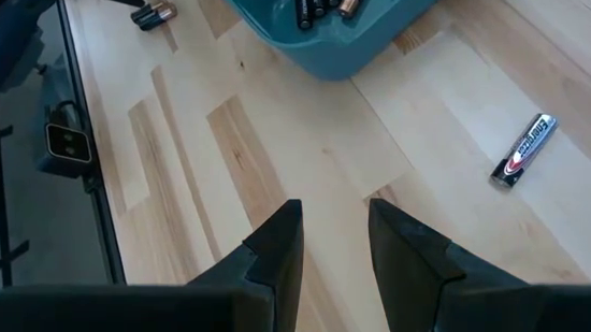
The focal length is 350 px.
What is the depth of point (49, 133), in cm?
35.2
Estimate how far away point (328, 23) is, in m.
0.306
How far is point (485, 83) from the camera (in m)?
0.243
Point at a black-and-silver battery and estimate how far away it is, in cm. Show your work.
Location: (537, 132)
Edge pixels: (498, 184), (551, 115)
Size in pixels = √((551 − 498)² + (184 − 115)²) = 87 px
Actual size ≈ 5.3 cm
Depth = focal length × actual size ÷ size in pixels = 350 × 5.3 ÷ 87 = 21.3 cm
